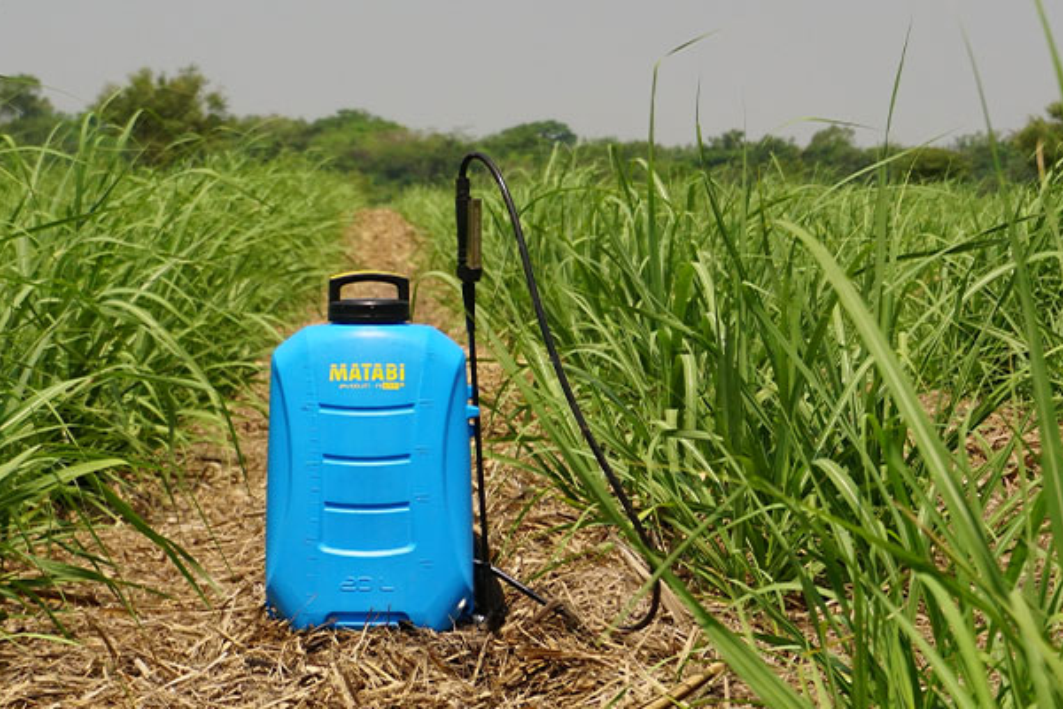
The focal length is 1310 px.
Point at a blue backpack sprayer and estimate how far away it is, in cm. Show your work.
Pixel: (394, 458)
Edges: (372, 624), (472, 153)
Size in pixels = sqrt((472 - 372)^2 + (624 - 153)^2) = 481 px
Physical size: about 72.9 cm
Depth = focal length * physical size / size in pixels = 1310 * 72.9 / 481 = 198.5 cm
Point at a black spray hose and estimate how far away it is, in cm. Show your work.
Pixel: (550, 341)
Edges: (461, 163), (620, 628)
Size in pixels = sqrt((620 - 461)^2 + (628 - 163)^2) = 491 px
Physical size: about 78.2 cm
Depth = focal length * physical size / size in pixels = 1310 * 78.2 / 491 = 208.6 cm
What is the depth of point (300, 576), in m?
2.022
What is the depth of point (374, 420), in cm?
195.5
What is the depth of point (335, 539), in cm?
199.5
